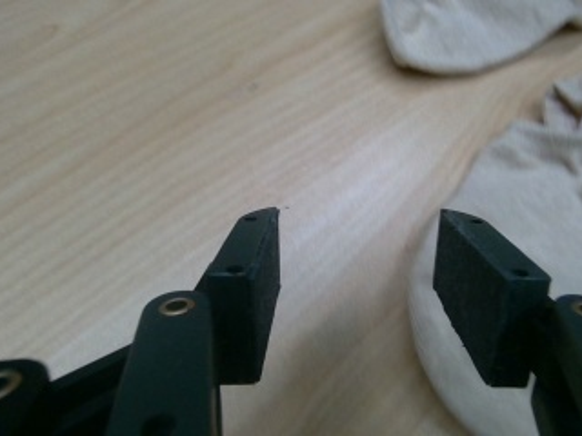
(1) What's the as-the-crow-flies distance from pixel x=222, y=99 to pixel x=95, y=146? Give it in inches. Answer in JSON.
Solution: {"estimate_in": 2.3}
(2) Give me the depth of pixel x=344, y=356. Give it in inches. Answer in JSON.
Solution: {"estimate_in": 4.8}
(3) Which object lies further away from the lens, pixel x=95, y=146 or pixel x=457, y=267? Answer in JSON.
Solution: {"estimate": "pixel x=95, y=146"}
